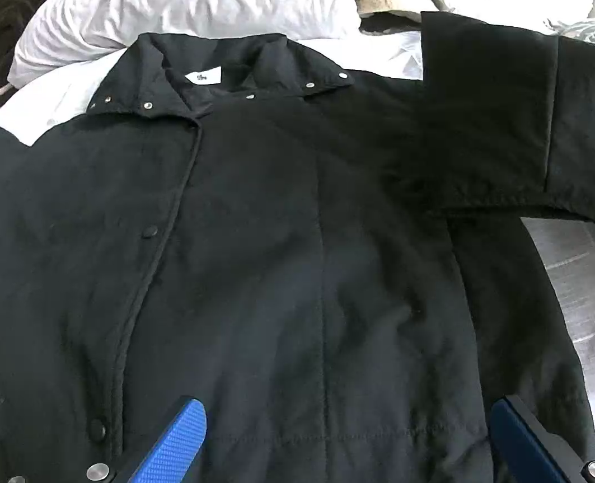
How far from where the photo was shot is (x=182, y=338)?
0.190m

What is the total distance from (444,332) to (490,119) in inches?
6.12

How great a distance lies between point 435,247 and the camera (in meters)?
0.238

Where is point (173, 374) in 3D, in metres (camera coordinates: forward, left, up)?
(0.173, 0.071, -0.070)

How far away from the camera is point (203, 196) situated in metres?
0.297

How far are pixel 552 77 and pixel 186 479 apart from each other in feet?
1.107

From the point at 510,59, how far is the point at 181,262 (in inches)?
11.27

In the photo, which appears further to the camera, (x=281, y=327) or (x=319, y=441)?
(x=281, y=327)

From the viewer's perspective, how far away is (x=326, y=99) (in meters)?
0.418

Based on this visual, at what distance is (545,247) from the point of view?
0.798 feet

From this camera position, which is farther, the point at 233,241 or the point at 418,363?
the point at 233,241

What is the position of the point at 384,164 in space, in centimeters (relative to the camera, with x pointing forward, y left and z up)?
(31.3, -7.9, 7.4)

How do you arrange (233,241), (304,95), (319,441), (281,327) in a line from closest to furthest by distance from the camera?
1. (319,441)
2. (281,327)
3. (233,241)
4. (304,95)

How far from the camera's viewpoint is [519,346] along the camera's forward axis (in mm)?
174

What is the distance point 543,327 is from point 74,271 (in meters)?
0.354

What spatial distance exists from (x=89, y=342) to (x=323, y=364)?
6.15 inches

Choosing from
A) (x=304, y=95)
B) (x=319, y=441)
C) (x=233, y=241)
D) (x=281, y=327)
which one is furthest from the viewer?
(x=304, y=95)

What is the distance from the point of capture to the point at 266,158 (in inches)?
13.00

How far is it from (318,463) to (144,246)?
20.3cm

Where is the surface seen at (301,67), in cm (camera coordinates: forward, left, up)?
(44.7, 0.1, 24.8)

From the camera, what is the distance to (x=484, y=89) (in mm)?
216

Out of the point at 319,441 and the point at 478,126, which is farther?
the point at 478,126

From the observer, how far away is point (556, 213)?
0.196 meters
